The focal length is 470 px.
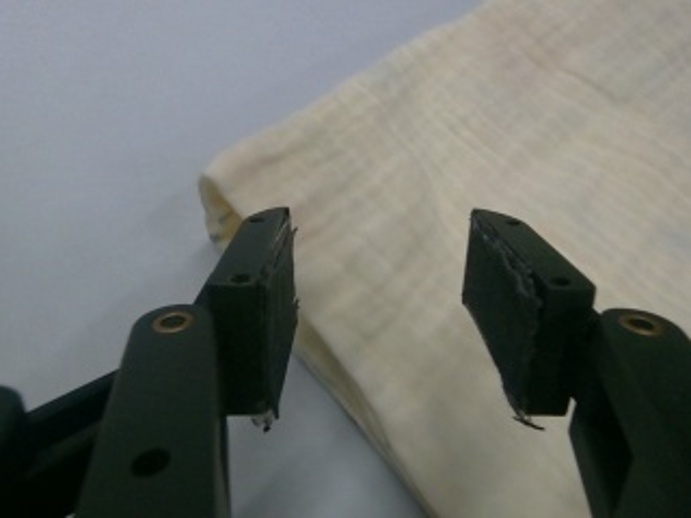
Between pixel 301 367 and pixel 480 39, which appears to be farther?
pixel 480 39

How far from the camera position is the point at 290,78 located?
0.177 m

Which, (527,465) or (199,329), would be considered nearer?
(199,329)

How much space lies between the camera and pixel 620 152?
0.172m

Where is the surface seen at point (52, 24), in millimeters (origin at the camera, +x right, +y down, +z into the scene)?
(-115, -92, 182)

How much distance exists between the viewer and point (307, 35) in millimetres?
190

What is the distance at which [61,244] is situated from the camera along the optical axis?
0.138 metres

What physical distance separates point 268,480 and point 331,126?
0.108 meters

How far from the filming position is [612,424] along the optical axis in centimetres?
6.8

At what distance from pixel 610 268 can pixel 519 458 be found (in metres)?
0.073

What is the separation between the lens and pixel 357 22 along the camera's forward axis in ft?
0.643

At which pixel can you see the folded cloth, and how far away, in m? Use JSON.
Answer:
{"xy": [586, 162], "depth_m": 0.168}

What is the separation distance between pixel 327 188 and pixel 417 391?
6.4 cm

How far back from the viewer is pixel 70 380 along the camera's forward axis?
0.396ft

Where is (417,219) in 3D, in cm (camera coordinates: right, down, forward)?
(2.2, -1.2, 14.3)

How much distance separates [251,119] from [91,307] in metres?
0.081

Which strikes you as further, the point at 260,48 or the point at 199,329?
the point at 260,48

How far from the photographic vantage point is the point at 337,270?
123 millimetres
